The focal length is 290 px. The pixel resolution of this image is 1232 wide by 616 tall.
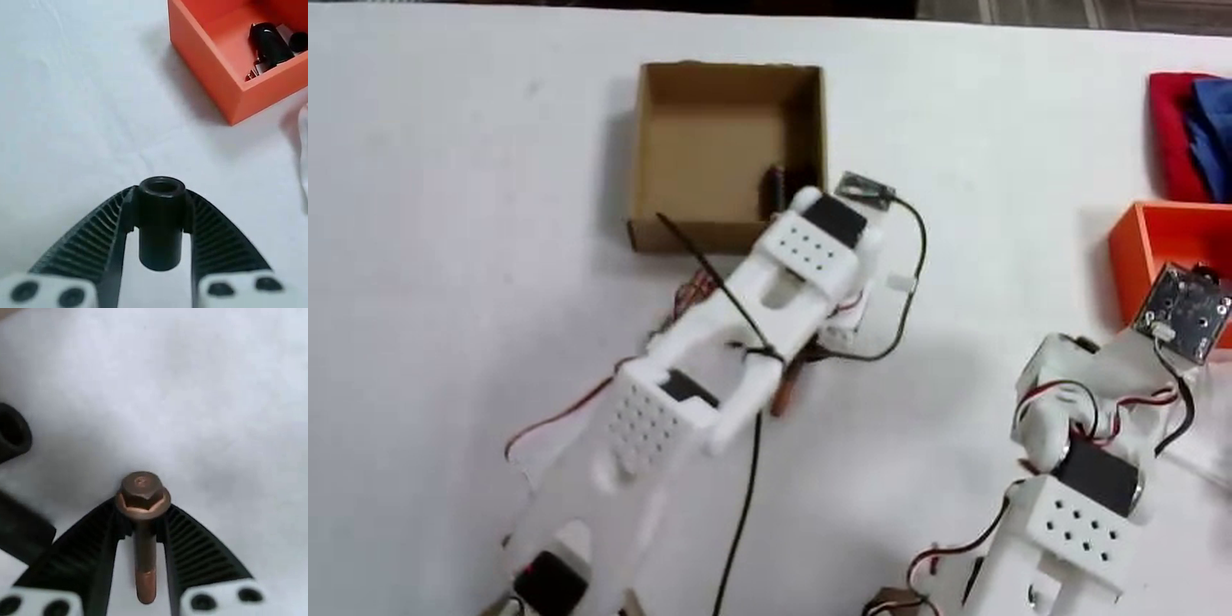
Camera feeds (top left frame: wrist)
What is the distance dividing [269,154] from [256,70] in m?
0.071

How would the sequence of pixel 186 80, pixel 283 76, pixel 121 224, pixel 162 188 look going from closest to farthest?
pixel 121 224 < pixel 162 188 < pixel 283 76 < pixel 186 80

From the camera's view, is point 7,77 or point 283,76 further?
point 7,77

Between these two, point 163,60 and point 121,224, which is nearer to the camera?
point 121,224

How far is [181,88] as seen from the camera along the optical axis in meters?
0.236

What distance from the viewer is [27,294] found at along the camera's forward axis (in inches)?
2.85

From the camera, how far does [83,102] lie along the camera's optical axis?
24.2 cm

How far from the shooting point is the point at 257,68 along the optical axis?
0.755 feet

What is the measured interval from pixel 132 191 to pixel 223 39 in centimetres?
17.6

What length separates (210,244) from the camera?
95 mm

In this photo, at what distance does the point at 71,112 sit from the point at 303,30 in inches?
7.84

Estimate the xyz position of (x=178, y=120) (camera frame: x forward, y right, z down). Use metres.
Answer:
(0.226, 0.019, -0.027)

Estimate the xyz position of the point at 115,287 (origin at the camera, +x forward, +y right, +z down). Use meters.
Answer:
(0.095, -0.012, 0.043)

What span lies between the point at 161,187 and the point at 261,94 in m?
0.107

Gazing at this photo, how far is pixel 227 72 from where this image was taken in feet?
0.596

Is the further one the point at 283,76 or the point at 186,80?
the point at 186,80

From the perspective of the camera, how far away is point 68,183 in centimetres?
21.9

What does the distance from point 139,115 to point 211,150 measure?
6.4 centimetres

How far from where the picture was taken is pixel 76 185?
0.218m

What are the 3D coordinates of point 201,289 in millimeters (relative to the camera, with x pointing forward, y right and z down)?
(73, 12, 34)

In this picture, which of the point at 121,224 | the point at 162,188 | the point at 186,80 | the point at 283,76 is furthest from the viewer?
the point at 186,80

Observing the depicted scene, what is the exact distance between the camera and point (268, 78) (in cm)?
17.7

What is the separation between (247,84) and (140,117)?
89mm
